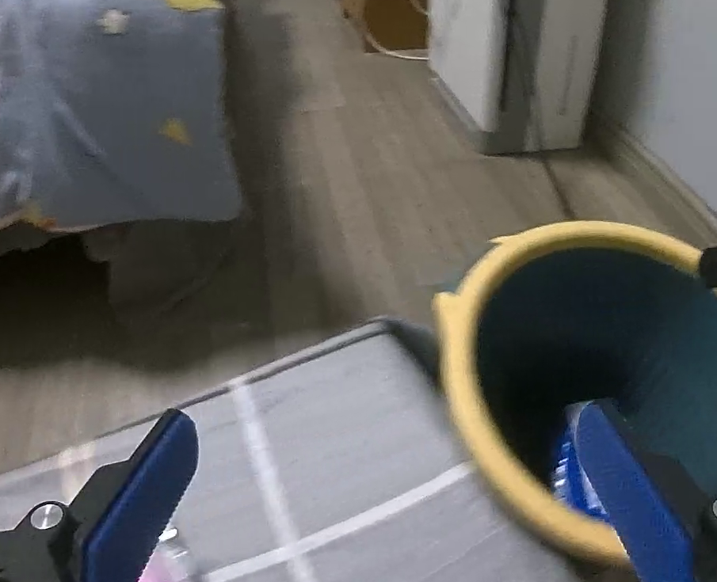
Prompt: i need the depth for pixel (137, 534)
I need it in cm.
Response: about 7.9 cm

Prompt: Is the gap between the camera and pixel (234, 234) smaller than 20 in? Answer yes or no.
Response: no

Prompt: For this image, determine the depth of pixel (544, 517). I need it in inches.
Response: about 8.1 in

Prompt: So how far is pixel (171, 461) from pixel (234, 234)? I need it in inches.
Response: about 28.1 in

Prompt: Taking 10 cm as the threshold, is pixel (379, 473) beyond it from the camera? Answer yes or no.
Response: yes

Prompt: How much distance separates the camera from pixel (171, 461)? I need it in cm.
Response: about 9.7 cm

